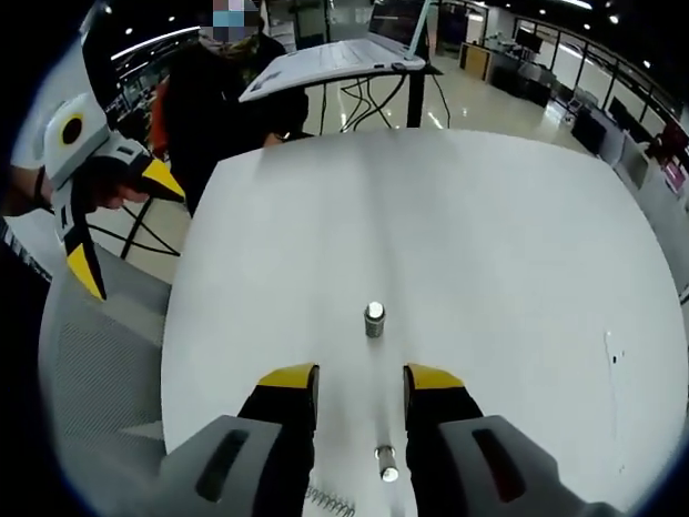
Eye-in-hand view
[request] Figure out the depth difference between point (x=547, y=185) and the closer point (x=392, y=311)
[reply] 8.0 cm
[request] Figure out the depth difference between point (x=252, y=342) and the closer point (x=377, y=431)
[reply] 5.3 cm
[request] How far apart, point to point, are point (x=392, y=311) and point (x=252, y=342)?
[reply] 14.1 cm
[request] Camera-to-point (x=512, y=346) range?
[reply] 17.8 cm
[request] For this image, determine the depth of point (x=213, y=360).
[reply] 20.3 cm
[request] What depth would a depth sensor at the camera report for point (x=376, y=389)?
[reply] 17.8 cm
